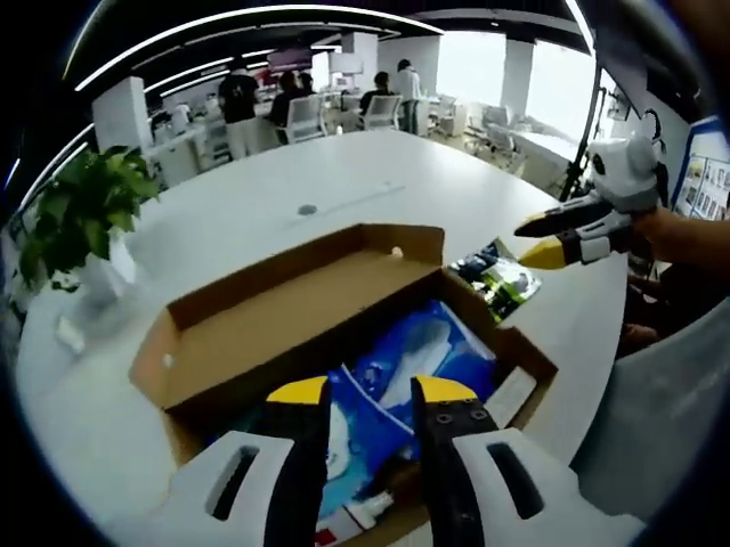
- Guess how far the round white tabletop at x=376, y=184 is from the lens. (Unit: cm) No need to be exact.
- 56 centimeters
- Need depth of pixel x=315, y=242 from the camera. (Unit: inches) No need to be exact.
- 12 inches
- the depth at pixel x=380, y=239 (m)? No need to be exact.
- 0.32 meters
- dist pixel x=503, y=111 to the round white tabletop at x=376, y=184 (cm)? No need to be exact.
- 390 centimeters
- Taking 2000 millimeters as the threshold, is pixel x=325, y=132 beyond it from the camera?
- Yep
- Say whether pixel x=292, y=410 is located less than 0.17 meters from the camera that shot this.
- Yep
